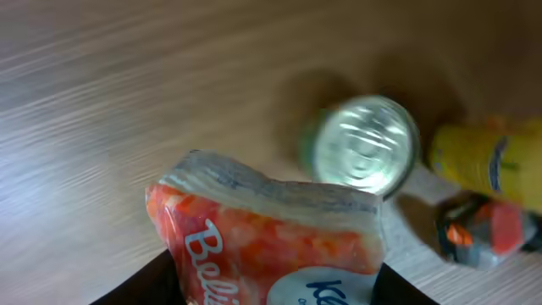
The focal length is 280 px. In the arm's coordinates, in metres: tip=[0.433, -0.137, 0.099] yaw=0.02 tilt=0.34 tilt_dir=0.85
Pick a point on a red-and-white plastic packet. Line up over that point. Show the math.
Red-and-white plastic packet: at (271, 237)
Spot straight below the gripper: (234, 172)
Offset right in the image ≈ -0.005 m (as if seen from straight overhead; perspective puts the point's pixel right of the landing spot)
Offset up in the image ≈ 0.020 m (as if seen from straight overhead; perspective puts the point's pixel below the landing spot)
Image right, in the arm's axes = (cos(yaw), sin(yaw)) = (cos(0.02), sin(0.02)) = (1.000, 0.020)
Image up, in the arm's axes = (-sin(yaw), cos(yaw)) = (-0.020, 1.000)
Move = offset right · image right + offset up · image up = -0.005 · (1.000, 0.020) + 0.020 · (-0.020, 1.000) = (-0.005, 0.020) m
New position = tip + move = (0.433, -0.137) + (-0.005, 0.020) = (0.428, -0.117) m
Distance to move = √((-0.005)² + 0.020²) = 0.021 m
Lined up before moving (within 0.02 m)? 0.021 ≥ 0.02, so no
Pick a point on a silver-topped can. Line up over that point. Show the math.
Silver-topped can: at (364, 146)
Spot straight below the gripper: (234, 172)
Offset right in the image ≈ 0.085 m
Offset up in the image ≈ 0.022 m
Image right, in the arm's axes = (cos(yaw), sin(yaw)) = (cos(0.02), sin(0.02)) = (1.000, 0.020)
Image up, in the arm's axes = (-sin(yaw), cos(yaw)) = (-0.020, 1.000)
Move = offset right · image right + offset up · image up = 0.085 · (1.000, 0.020) + 0.022 · (-0.020, 1.000) = (0.085, 0.024) m
New position = tip + move = (0.433, -0.137) + (0.085, 0.024) = (0.518, -0.113) m
Distance to move = √(0.085² + 0.024²) = 0.088 m
Lined up before moving (within 0.02 m)? 0.088 ≥ 0.02, so no
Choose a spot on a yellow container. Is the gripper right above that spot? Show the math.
Yellow container: at (490, 161)
Spot straight below the gripper: (234, 172)
Offset right in the image ≈ 0.155 m
Offset up in the image ≈ 0.015 m
Image right, in the arm's axes = (cos(yaw), sin(yaw)) = (cos(0.02), sin(0.02)) = (1.000, 0.020)
Image up, in the arm's axes = (-sin(yaw), cos(yaw)) = (-0.020, 1.000)
Move = offset right · image right + offset up · image up = 0.155 · (1.000, 0.020) + 0.015 · (-0.020, 1.000) = (0.155, 0.018) m
New position = tip + move = (0.433, -0.137) + (0.155, 0.018) = (0.588, -0.119) m
Distance to move = √(0.155² + 0.018²) = 0.156 m
Lined up (within 0.02 m)? 0.156 ≥ 0.02, so no
